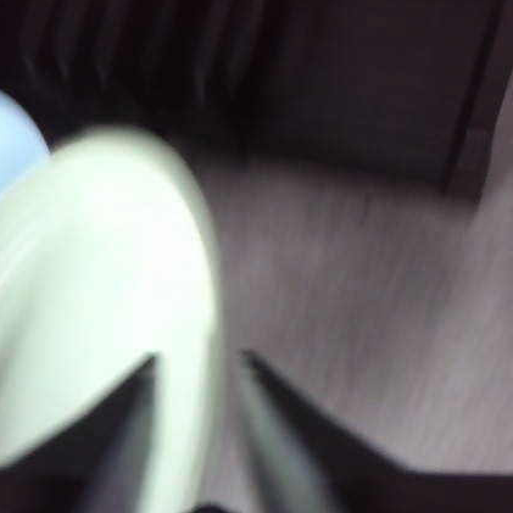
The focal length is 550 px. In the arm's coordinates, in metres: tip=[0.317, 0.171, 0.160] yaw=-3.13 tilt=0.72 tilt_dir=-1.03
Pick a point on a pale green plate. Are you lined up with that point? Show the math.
Pale green plate: at (87, 273)
Going straight down, the gripper lands at: (325, 378)
Offset right in the picture ≈ -0.061 m
Offset up in the picture ≈ 0.035 m
Picture right, in the arm's axes = (cos(yaw), sin(yaw)) = (cos(-3.13), sin(-3.13)) = (-1.000, -0.012)
Picture up, in the arm's axes = (-sin(yaw), cos(yaw)) = (0.012, -1.000)
Move = offset right * picture right + offset up * picture up = -0.061 * (-1.000, -0.012) + 0.035 * (0.012, -1.000) = (0.061, -0.034) m
Target = tip + move = (0.317, 0.171) + (0.061, -0.034) = (0.378, 0.137) m
Distance to move = sqrt(0.061^2 + (-0.034)^2) = 0.070 m
Lined up (within 0.02 m)? 0.070 >= 0.02, so no
